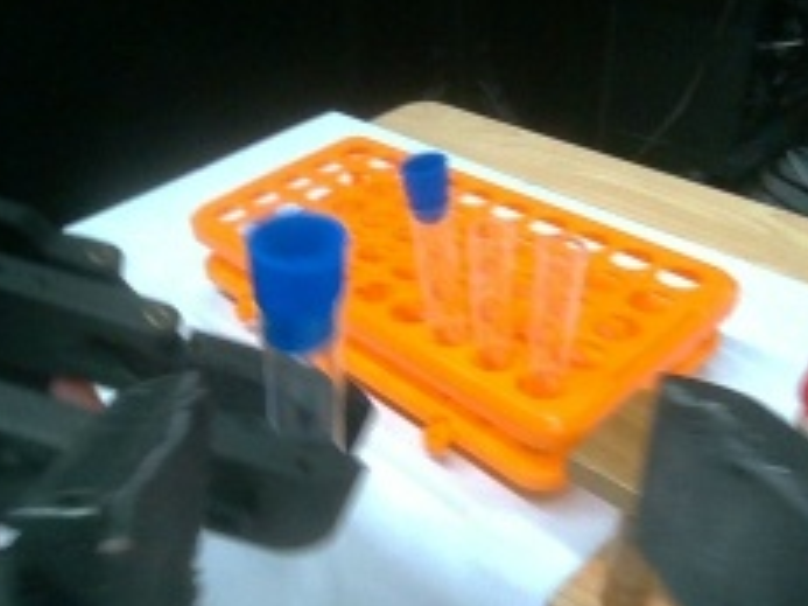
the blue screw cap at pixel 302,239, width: About 0.5 in, judging by the image.
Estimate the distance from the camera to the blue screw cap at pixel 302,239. It's about 4.7 in away.
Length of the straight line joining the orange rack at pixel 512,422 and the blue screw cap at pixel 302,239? About 6.6 in, straight-line.
